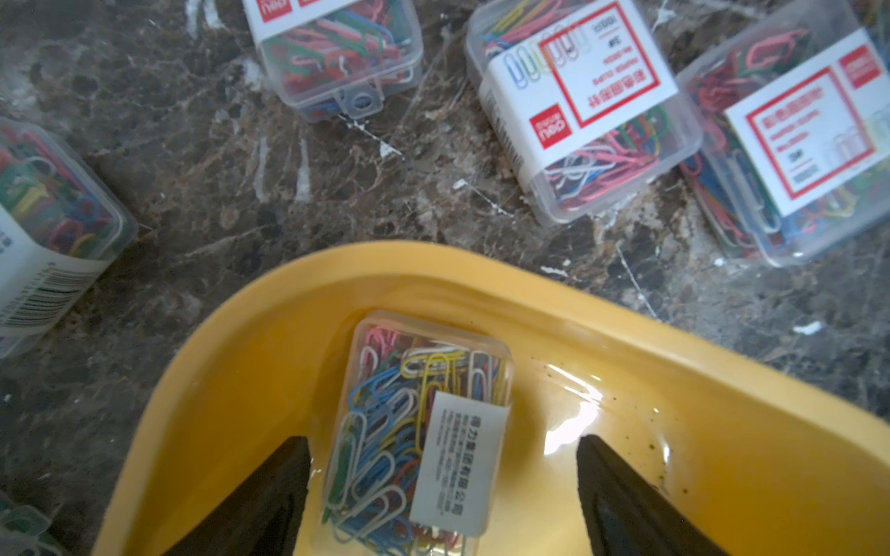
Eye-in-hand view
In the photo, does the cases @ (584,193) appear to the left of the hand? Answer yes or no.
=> No.
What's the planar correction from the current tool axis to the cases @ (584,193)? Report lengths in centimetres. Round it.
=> Right: 5cm and up: 7cm.
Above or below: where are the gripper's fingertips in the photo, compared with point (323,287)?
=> Below.
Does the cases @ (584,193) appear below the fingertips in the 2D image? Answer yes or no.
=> No.
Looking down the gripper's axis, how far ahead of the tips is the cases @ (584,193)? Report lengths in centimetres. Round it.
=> 4cm.
